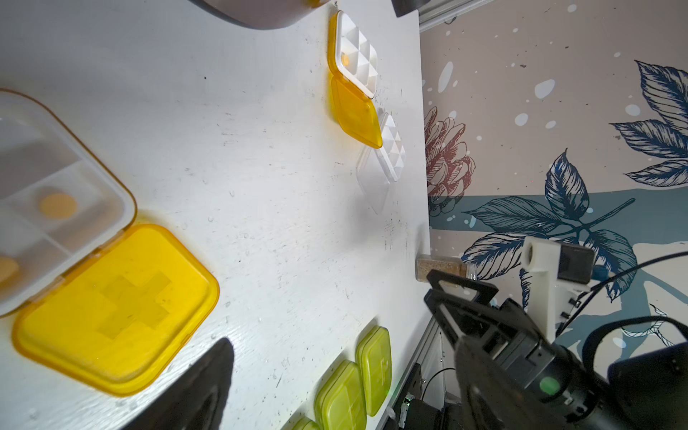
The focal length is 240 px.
Operator: Distance, pixel (440,35) to pixel (586,312)? [cm]
Robot: 66.3 cm
Operator: With pixel (520,337) as zero, what's the depth of pixel (586,312)? [cm]
Robot: 29.2 cm
Operator: depth of pixel (252,143)
[cm]
Robot: 20.4 cm
Operator: how far is it pixel (389,131) to pixel (125,314)
[cm]
Robot: 36.6 cm
Operator: Along the viewing direction, how far away is pixel (125,314)? [cm]
Robot: 13.5 cm
